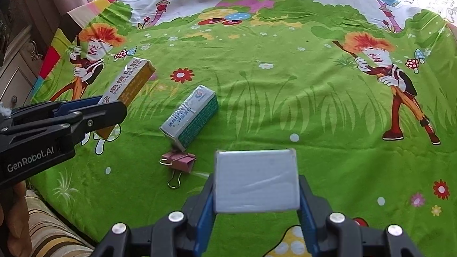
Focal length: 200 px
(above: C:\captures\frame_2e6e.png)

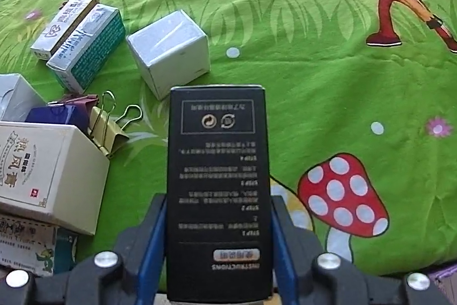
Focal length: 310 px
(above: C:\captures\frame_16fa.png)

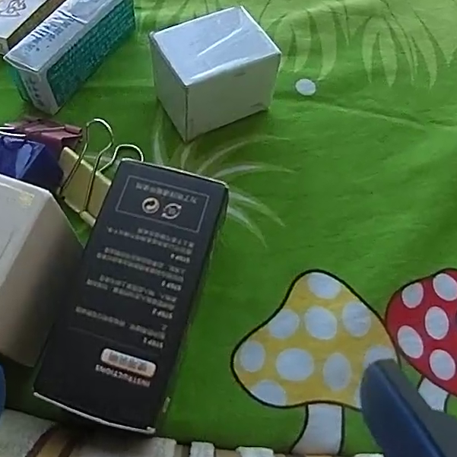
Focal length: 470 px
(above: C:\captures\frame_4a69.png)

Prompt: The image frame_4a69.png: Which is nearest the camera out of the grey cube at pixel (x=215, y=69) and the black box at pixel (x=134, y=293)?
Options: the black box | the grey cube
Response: the black box

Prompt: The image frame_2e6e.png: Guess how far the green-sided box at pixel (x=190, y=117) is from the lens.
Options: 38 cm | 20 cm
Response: 20 cm

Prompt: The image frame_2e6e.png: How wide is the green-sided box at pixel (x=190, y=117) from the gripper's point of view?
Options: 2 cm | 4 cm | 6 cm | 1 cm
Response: 4 cm

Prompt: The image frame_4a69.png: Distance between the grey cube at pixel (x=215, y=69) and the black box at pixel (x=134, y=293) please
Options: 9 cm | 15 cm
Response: 9 cm

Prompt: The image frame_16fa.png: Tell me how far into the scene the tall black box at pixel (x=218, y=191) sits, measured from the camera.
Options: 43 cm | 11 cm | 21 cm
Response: 11 cm

